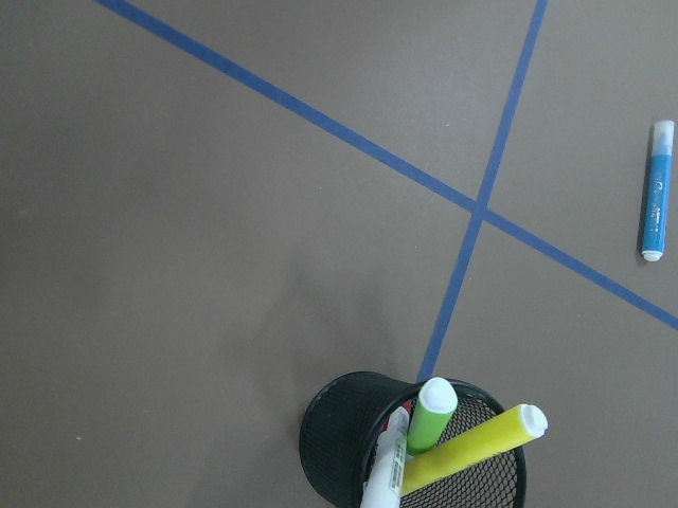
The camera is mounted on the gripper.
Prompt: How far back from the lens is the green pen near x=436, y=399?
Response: 22.0 cm

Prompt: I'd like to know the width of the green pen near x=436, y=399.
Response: 1.6 cm

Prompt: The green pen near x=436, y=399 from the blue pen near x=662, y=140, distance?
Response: 37.4 cm

